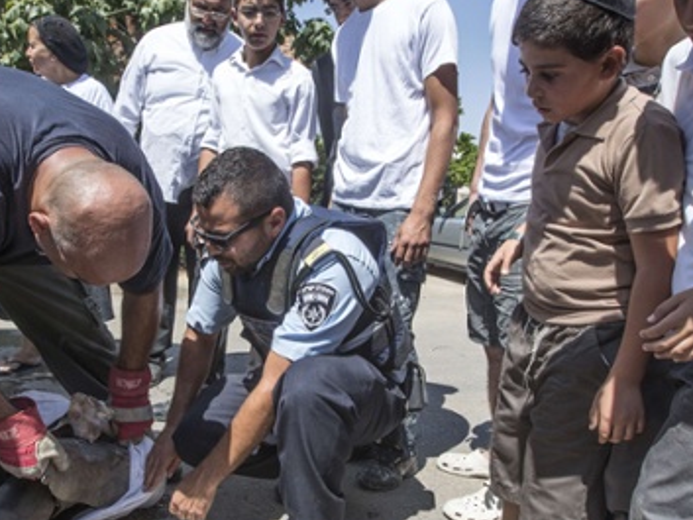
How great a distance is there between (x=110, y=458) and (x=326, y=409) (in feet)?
2.24

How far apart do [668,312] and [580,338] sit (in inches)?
12.4

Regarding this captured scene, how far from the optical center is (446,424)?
3.60 meters

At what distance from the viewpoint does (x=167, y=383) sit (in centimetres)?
389

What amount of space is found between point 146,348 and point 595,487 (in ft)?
4.59

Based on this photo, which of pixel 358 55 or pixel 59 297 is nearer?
pixel 59 297

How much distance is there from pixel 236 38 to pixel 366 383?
7.82 ft

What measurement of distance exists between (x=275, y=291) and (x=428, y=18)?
1.21 metres

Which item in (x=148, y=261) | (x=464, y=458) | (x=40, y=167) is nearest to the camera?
(x=40, y=167)

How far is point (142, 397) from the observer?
8.32 feet

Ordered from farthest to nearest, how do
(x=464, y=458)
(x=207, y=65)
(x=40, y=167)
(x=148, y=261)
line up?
1. (x=207, y=65)
2. (x=464, y=458)
3. (x=148, y=261)
4. (x=40, y=167)

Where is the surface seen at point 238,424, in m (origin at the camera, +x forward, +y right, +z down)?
(2.23, -0.30, 0.46)

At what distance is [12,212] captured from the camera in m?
1.99

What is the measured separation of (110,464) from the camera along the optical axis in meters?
2.34

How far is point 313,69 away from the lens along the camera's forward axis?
3958 millimetres

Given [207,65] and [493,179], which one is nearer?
[493,179]

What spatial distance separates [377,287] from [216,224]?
537 millimetres

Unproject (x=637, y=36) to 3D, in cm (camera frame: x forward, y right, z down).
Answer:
(225, 79, -61)

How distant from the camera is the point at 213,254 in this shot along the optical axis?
7.57 feet

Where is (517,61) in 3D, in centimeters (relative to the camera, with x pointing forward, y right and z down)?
(270, 56, -65)

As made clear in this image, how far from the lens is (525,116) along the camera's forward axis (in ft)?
8.73

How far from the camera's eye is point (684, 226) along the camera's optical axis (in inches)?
64.4
